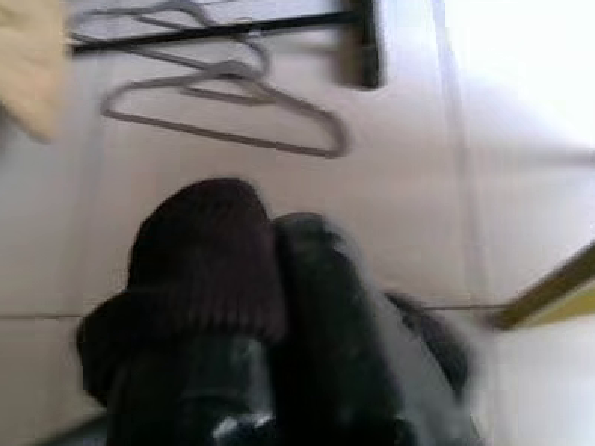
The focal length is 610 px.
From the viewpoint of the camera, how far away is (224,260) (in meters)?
0.068

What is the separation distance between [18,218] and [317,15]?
0.542 meters

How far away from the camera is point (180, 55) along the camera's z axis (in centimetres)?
93.6

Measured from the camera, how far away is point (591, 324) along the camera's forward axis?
0.767 meters

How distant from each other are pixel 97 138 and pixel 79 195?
3.78 inches

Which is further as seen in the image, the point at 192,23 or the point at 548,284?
the point at 192,23

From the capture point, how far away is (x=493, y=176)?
825mm

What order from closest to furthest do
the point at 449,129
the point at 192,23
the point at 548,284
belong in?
the point at 548,284, the point at 449,129, the point at 192,23

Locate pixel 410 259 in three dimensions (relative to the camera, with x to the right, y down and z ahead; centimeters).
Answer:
(14.2, 4.6, 79.9)

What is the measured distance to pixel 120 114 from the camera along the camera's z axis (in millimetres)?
914

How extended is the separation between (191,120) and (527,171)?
0.470 m

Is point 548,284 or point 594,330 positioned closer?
point 548,284

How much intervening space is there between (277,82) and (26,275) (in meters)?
0.463

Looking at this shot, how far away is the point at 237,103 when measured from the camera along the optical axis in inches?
35.38

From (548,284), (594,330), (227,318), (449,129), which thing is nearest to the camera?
(227,318)

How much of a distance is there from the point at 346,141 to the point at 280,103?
4.54 inches

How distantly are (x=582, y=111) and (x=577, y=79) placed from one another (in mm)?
48

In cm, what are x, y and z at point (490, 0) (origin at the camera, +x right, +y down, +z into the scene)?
(27.8, -32.3, 91.2)

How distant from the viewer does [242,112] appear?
0.893 meters

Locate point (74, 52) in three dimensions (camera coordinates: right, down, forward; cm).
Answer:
(-36.3, -27.9, 95.6)

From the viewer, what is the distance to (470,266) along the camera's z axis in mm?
788

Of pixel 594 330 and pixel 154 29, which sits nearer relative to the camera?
pixel 594 330

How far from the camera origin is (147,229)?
0.257ft
